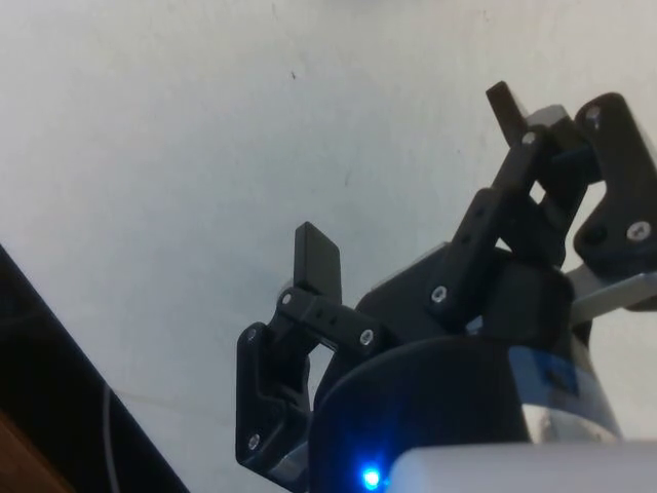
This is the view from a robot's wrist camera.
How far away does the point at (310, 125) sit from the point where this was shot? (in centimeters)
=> 43.7 cm.
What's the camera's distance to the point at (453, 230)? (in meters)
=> 0.478 m.
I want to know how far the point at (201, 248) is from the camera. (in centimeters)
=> 51.6 cm.
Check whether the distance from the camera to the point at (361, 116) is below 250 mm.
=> Nope.
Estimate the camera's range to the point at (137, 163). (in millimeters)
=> 472 mm.
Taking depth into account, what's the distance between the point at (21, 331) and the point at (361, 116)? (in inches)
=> 16.5 in.
